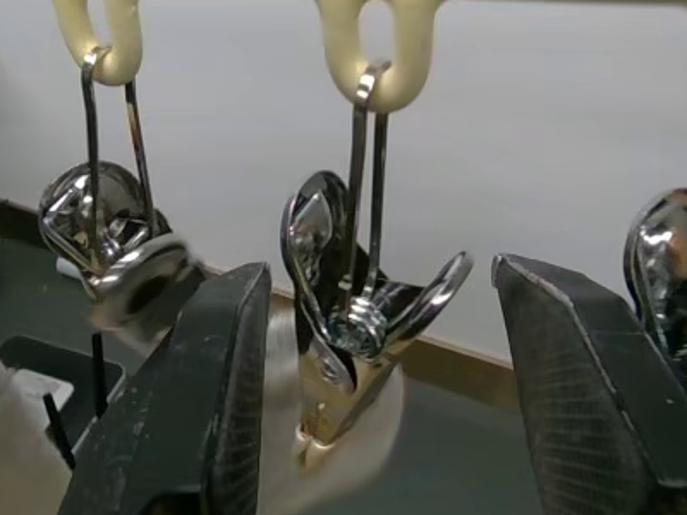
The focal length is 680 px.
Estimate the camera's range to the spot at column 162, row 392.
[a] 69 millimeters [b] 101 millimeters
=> [a] 69 millimeters
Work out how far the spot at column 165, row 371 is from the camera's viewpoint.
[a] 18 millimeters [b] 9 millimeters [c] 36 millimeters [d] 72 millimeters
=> [d] 72 millimeters
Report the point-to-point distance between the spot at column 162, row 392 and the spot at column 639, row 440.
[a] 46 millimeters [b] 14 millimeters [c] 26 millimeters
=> [a] 46 millimeters
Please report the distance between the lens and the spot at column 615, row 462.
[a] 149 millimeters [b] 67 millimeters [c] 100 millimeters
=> [b] 67 millimeters
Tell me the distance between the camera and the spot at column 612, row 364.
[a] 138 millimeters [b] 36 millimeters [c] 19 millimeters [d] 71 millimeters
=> [d] 71 millimeters
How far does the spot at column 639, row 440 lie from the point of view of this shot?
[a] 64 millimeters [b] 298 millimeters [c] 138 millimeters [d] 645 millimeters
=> [a] 64 millimeters
